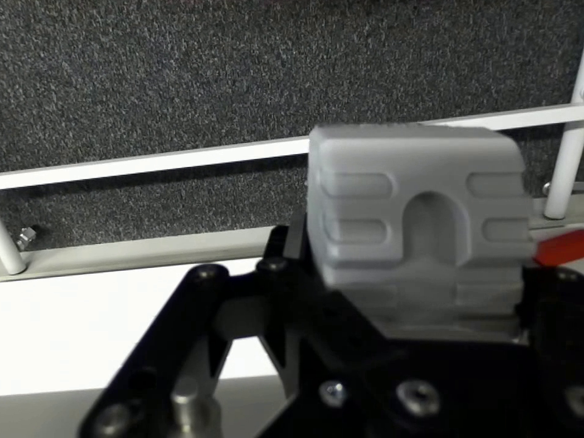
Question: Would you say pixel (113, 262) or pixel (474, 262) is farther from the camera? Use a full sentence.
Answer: As for pixel (113, 262) and pixel (474, 262), the farther away is pixel (113, 262).

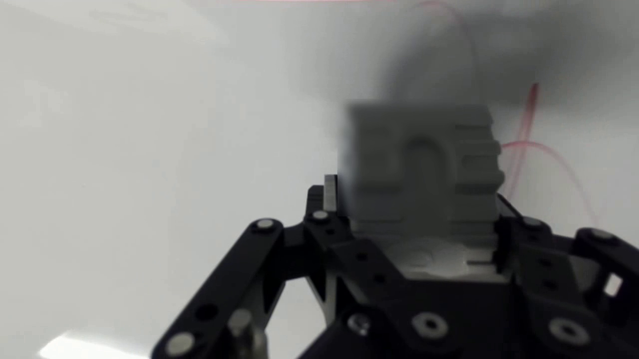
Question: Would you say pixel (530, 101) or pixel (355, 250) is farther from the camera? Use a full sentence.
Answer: As for pixel (530, 101) and pixel (355, 250), the farther away is pixel (530, 101).

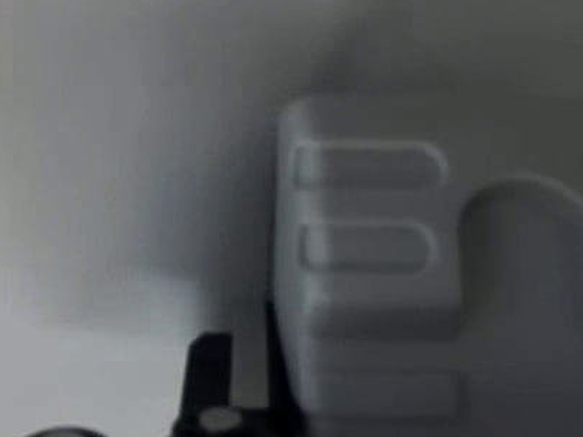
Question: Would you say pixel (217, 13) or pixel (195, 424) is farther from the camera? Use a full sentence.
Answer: As for pixel (217, 13) and pixel (195, 424), the farther away is pixel (217, 13).

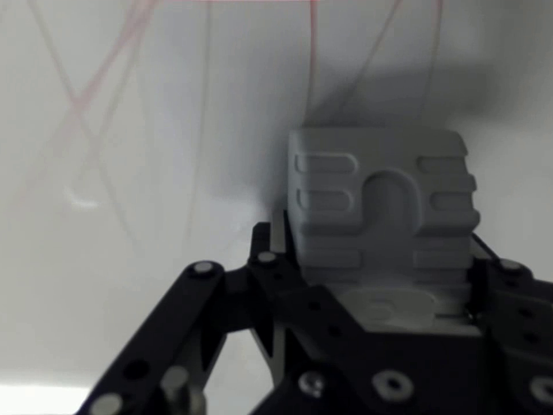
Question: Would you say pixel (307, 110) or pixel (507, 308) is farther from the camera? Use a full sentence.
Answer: As for pixel (307, 110) and pixel (507, 308), the farther away is pixel (307, 110).

